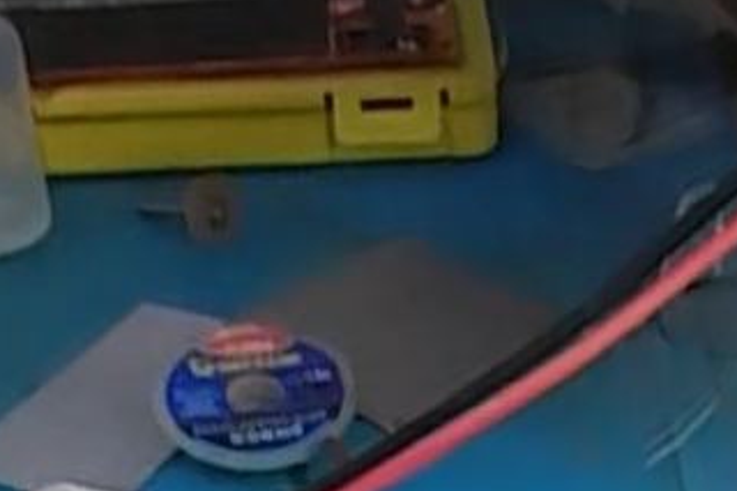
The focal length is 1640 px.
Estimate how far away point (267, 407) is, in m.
0.37
